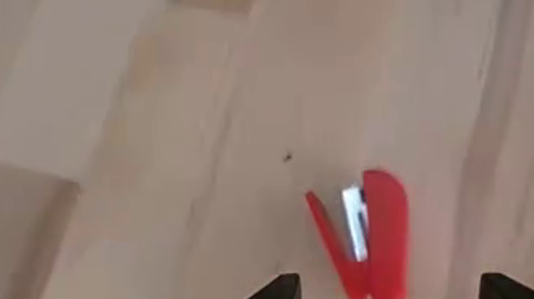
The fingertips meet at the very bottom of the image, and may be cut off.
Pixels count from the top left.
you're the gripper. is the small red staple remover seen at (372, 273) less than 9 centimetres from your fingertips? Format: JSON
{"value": true}
